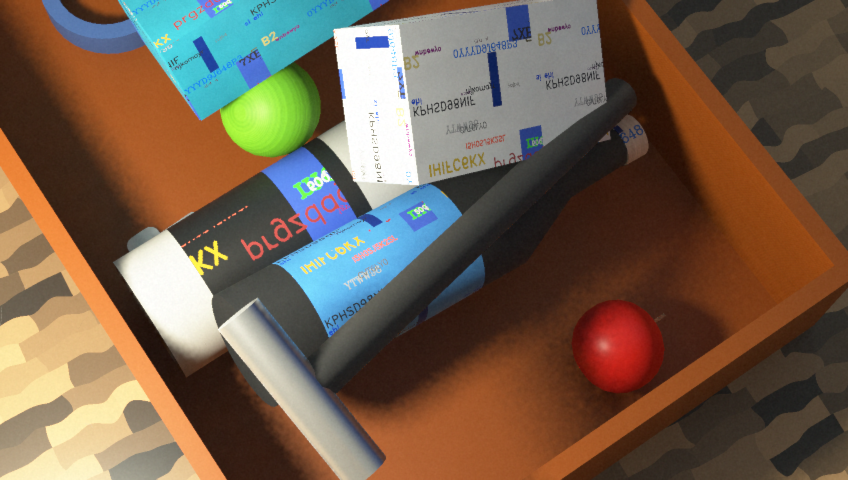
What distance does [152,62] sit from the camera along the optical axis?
1119 mm

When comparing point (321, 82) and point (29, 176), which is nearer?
point (29, 176)

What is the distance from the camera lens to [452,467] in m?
1.027

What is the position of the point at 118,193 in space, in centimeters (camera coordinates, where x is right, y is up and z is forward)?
(-21.2, 3.2, 108.6)

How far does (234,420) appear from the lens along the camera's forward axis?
1.035m

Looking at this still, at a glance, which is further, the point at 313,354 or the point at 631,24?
the point at 631,24

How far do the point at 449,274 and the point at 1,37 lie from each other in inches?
16.70

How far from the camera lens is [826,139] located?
1.111 meters

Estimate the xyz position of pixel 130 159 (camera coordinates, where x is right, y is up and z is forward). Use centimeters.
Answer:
(-20.5, 5.6, 109.4)

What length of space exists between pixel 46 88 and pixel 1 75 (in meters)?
0.034

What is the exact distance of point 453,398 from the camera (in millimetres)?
1042

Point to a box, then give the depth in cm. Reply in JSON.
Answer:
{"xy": [466, 87], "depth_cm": 92.2}

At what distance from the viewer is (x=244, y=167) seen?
3.587 feet

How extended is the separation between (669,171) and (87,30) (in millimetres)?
420

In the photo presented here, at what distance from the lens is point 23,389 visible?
3.419ft

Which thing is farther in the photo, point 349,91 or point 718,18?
point 718,18

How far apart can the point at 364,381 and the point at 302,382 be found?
0.224 m

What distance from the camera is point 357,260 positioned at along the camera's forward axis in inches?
36.58
